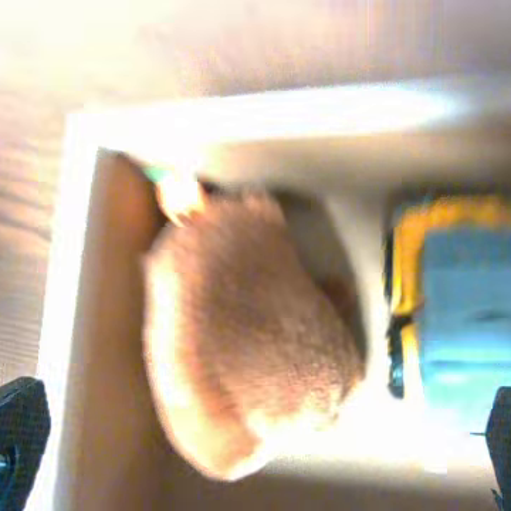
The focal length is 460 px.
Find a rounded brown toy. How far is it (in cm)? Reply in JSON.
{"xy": [244, 341], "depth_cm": 15.2}
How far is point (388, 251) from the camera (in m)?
0.21
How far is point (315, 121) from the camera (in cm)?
14.2
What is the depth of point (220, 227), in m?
0.18
